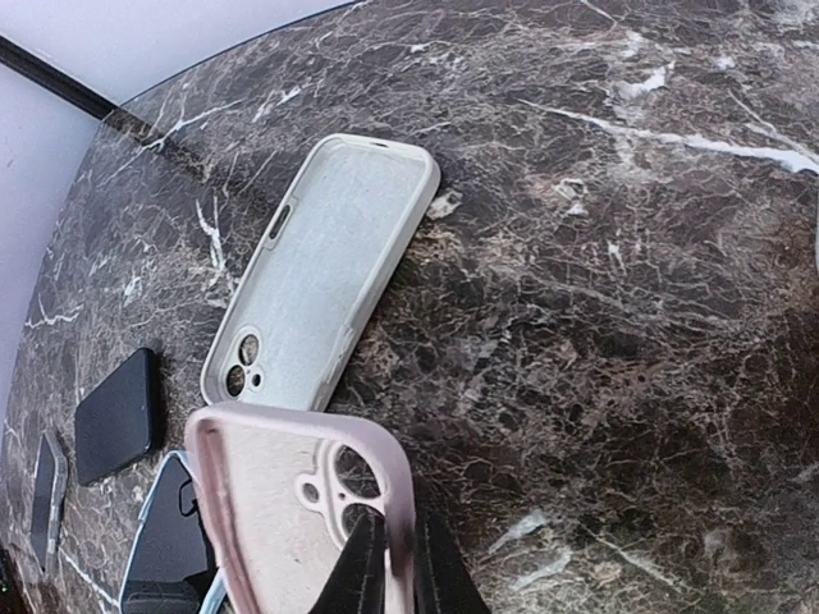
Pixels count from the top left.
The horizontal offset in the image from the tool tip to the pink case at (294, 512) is thirty-two millimetres left.
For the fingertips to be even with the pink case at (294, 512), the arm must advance twenty-one millimetres.
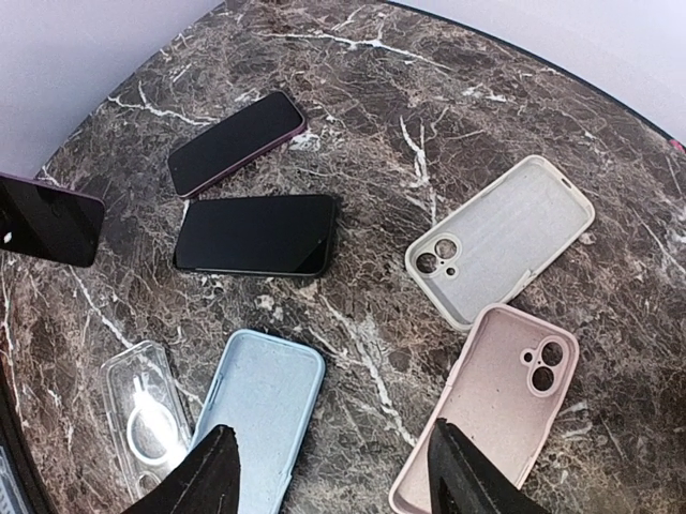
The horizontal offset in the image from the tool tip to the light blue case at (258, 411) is fifty-three millimetres left.
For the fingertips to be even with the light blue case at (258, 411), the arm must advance one hundred eight millimetres.
